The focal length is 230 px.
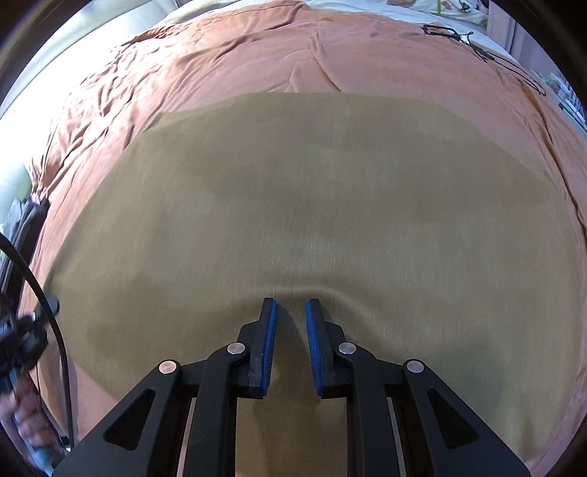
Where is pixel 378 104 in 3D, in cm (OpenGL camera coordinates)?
(7.4, 12.3, -16.7)

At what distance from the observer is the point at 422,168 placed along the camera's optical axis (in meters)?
0.14

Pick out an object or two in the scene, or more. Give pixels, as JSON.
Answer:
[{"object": "rust-coloured bed cover", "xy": [256, 62]}]

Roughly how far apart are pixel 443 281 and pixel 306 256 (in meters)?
0.08

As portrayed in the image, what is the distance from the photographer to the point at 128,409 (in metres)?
0.05

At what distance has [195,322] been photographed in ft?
0.45

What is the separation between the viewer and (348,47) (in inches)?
8.34

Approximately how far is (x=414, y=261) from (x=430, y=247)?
0.01m

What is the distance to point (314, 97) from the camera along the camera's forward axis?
18.1 cm

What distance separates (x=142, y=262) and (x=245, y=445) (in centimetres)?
14.8

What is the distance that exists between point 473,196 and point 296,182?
12.5cm

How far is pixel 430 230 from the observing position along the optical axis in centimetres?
12.3

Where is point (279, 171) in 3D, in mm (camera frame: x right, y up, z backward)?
(-9, 52, -157)

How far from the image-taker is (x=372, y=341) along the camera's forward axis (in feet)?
0.37

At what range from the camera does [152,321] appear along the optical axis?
14.2 cm

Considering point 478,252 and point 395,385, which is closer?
point 395,385

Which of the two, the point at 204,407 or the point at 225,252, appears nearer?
the point at 204,407

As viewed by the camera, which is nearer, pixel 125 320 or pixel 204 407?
pixel 204 407
